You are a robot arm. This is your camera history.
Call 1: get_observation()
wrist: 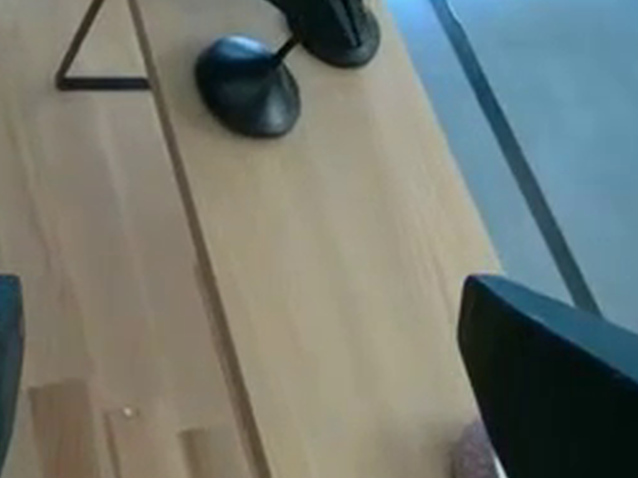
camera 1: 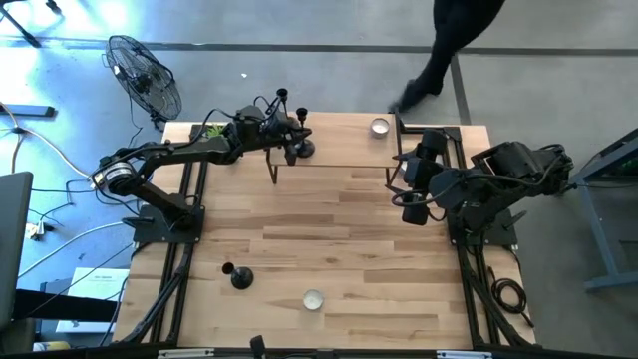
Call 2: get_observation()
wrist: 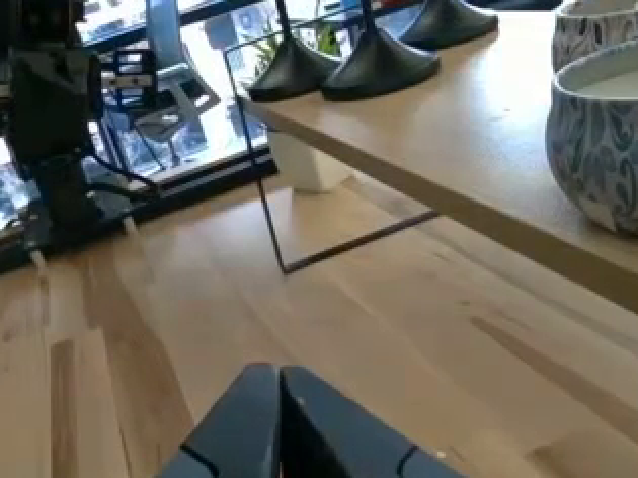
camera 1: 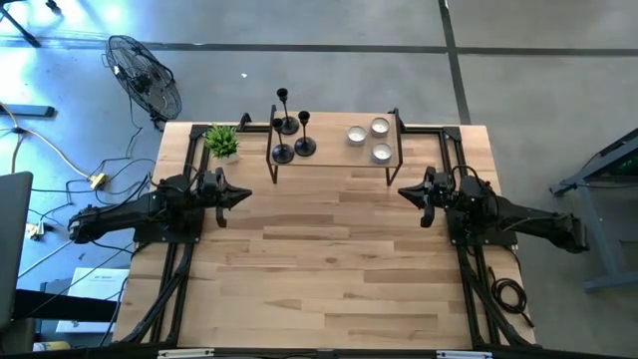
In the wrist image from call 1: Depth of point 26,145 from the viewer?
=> Approximately 0.560 m.
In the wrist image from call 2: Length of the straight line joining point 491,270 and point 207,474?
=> 0.427 m
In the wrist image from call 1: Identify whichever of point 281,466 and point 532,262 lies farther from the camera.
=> Probably point 532,262.
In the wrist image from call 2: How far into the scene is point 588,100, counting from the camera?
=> It's roughly 0.162 m from the lens.
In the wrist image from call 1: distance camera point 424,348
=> 0.471 m, roughly.
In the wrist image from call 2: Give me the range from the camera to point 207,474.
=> Roughly 0.065 m.
